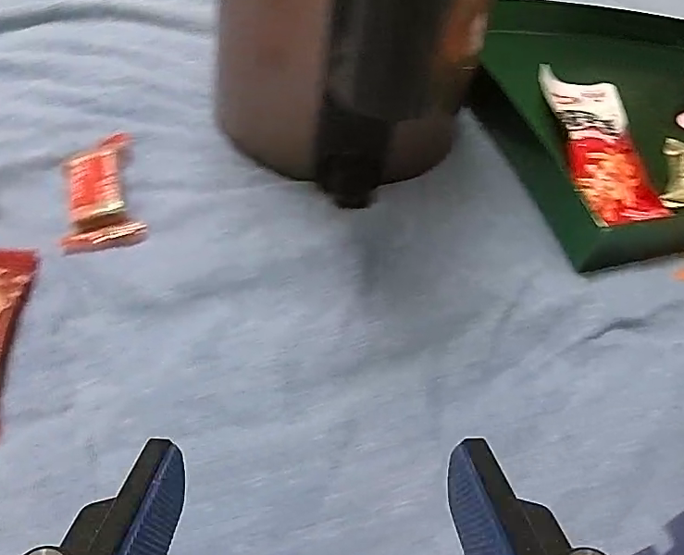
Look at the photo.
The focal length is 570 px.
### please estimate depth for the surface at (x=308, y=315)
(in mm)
226 millimeters

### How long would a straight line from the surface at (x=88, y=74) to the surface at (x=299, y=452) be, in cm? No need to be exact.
25 centimeters

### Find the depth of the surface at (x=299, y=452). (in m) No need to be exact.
0.19 meters

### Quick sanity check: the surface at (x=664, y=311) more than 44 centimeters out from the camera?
No

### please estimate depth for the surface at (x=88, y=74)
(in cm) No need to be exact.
30 centimeters

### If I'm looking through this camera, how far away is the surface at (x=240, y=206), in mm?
254 millimeters

